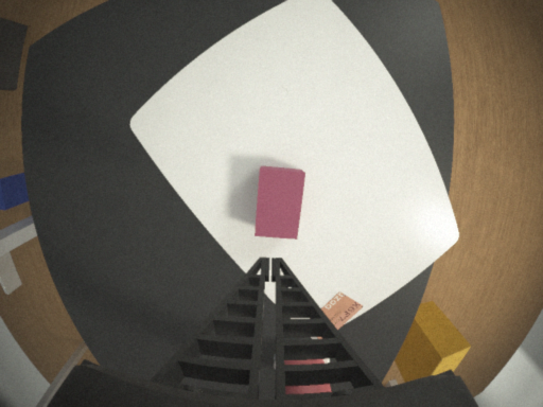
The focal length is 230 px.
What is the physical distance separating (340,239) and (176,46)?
0.973 feet

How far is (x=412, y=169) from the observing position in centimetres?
24.1

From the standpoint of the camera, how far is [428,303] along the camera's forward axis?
3.848ft

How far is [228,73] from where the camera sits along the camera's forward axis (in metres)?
0.213

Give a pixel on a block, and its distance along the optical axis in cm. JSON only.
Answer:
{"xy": [279, 201], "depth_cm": 22.2}

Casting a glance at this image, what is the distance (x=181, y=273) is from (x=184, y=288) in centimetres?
2.4

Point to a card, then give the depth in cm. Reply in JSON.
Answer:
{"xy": [340, 310], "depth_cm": 29.2}

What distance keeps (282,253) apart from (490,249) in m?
1.821

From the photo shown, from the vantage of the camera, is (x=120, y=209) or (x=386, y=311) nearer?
(x=120, y=209)

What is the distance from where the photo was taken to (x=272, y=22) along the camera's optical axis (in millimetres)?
197

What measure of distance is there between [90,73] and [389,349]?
0.648 meters

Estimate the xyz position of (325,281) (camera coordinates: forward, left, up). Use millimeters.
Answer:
(279, -69, -100)

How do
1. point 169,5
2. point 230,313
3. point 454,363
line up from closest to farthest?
point 230,313
point 169,5
point 454,363

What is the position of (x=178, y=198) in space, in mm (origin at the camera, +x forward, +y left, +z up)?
(249, 106, 5)

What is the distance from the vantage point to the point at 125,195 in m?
0.247

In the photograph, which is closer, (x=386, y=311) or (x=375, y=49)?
(x=375, y=49)

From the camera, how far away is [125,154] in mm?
233

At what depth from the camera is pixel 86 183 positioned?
9.50 inches

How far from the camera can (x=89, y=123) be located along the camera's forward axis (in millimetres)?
220
